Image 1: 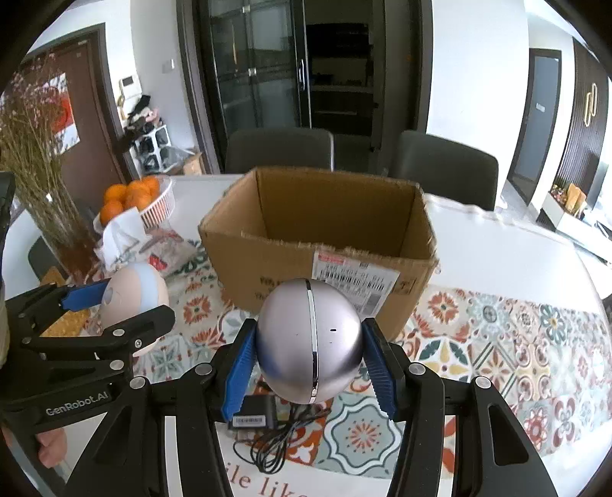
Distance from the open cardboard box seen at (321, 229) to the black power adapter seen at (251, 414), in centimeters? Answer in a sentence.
Measured point to point, the black power adapter seen at (251, 414) and the open cardboard box seen at (321, 229) are 27.9 centimeters apart.

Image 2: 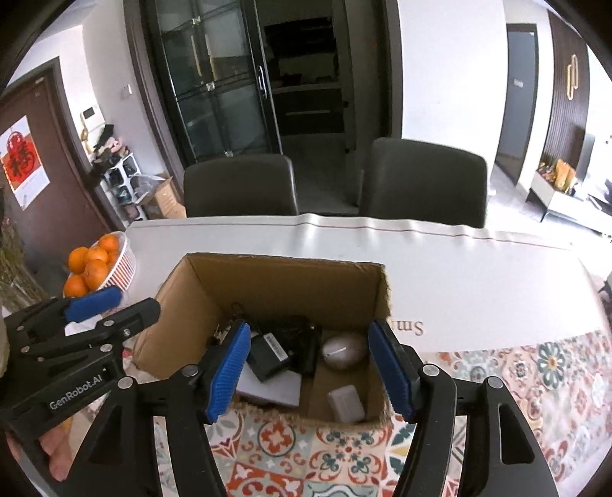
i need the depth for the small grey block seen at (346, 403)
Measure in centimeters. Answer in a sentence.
From where the picture was taken, the small grey block seen at (346, 403) is about 21.7 centimeters away.

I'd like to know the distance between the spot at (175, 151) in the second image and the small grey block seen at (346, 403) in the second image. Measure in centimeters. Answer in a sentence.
The distance of the spot at (175, 151) in the second image from the small grey block seen at (346, 403) in the second image is about 183.9 centimeters.

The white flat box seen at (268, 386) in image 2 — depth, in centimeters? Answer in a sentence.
Looking through the camera, the white flat box seen at (268, 386) in image 2 is about 25.1 centimeters away.

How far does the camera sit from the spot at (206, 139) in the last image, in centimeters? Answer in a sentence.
Measured from the camera, the spot at (206, 139) in the last image is 135.5 centimeters away.

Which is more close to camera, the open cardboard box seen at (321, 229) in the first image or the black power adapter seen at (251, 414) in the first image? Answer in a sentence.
Of the open cardboard box seen at (321, 229) in the first image and the black power adapter seen at (251, 414) in the first image, the shallower in depth is the black power adapter.

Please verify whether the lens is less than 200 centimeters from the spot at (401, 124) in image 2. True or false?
True.

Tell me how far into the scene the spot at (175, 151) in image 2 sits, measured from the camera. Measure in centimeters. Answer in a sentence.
The scene depth at the spot at (175, 151) in image 2 is 139.3 centimeters.

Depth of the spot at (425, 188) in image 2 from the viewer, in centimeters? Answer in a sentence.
Relative to the camera, the spot at (425, 188) in image 2 sits at a depth of 58.6 centimeters.

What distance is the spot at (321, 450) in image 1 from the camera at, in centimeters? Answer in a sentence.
The spot at (321, 450) in image 1 lies at roughly 20.0 centimeters from the camera.

